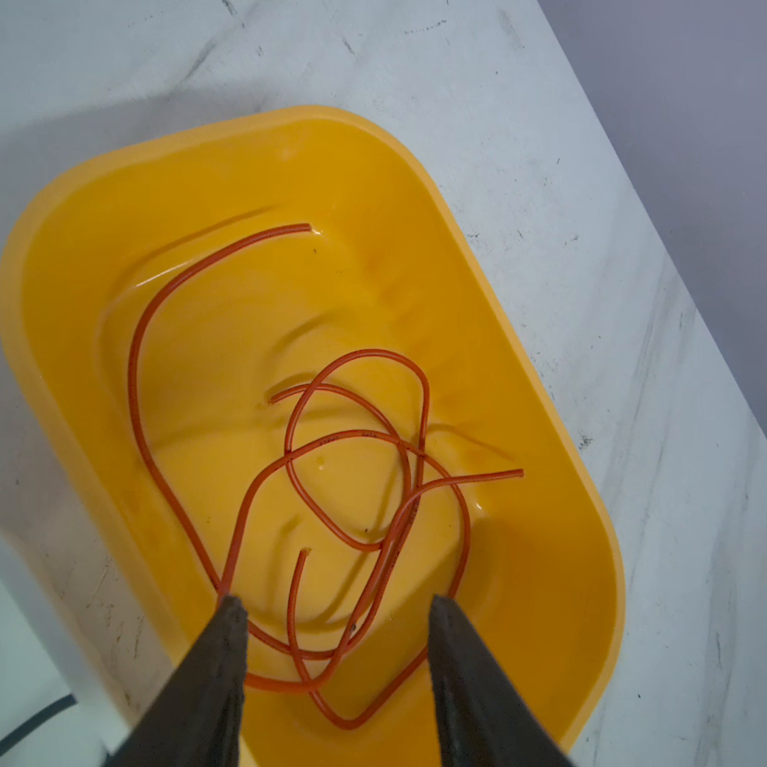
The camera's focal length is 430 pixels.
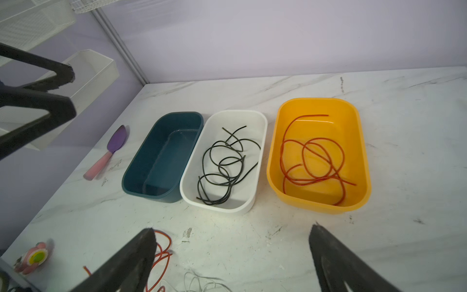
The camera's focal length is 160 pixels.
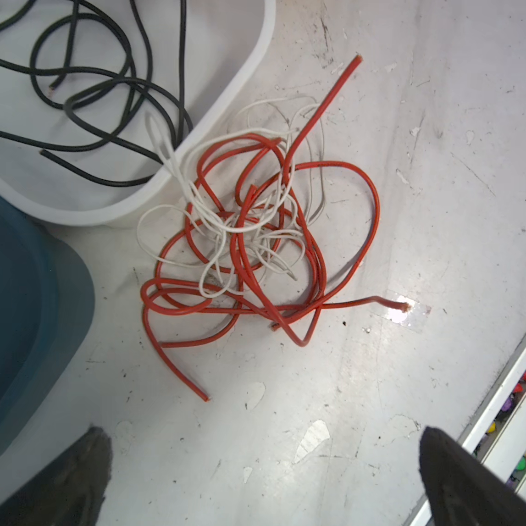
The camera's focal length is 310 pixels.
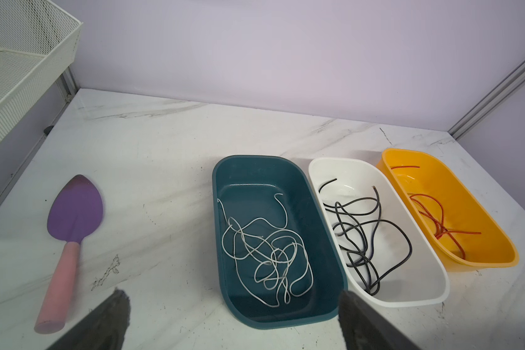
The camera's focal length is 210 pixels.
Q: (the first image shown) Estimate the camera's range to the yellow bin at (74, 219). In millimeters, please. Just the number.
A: 131
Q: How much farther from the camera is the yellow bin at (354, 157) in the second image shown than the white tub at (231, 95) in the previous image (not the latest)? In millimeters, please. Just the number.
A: 178
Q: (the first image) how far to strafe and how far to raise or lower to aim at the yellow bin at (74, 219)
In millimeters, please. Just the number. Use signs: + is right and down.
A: [-80, -69]
